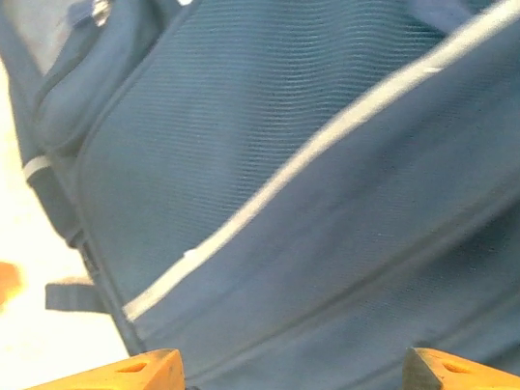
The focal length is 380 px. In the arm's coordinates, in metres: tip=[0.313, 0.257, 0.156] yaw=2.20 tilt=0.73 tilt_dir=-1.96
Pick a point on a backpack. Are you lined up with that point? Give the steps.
Backpack: at (241, 188)
Where the gripper would land if lowered vertically: (371, 331)
Gap right in the image ≈ -0.052 m
Gap up in the image ≈ 0.063 m
Image right, in the arm's axes = (cos(yaw), sin(yaw)) = (cos(2.20), sin(2.20)) = (-0.589, 0.808)
Image up, in the arm's axes = (-sin(yaw), cos(yaw)) = (-0.808, -0.589)
Move = gap right × image right + gap up × image up = -0.052 × (-0.589, 0.808) + 0.063 × (-0.808, -0.589) = (-0.020, -0.079) m
Target = tip + move = (0.313, 0.257) + (-0.020, -0.079) = (0.293, 0.178) m
Length of the move = √((-0.020)² + (-0.079)²) = 0.081 m
Lined up (within 0.02 m)? 0.081 ≥ 0.02, so no
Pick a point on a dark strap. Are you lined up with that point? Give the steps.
Dark strap: at (63, 296)
Where the gripper would land if lowered vertically: (371, 331)
Gap right in the image ≈ -0.307 m
Gap up in the image ≈ 0.007 m
Image right, in the arm's axes = (cos(yaw), sin(yaw)) = (cos(2.20), sin(2.20)) = (-0.589, 0.808)
Image up, in the arm's axes = (-sin(yaw), cos(yaw)) = (-0.808, -0.589)
Move = gap right × image right + gap up × image up = -0.307 × (-0.589, 0.808) + 0.007 × (-0.808, -0.589) = (0.175, -0.252) m
Target = tip + move = (0.313, 0.257) + (0.175, -0.252) = (0.488, 0.005) m
Length of the move = √(0.175² + (-0.252)²) = 0.307 m
Lined up (within 0.02 m)? 0.307 ≥ 0.02, so no
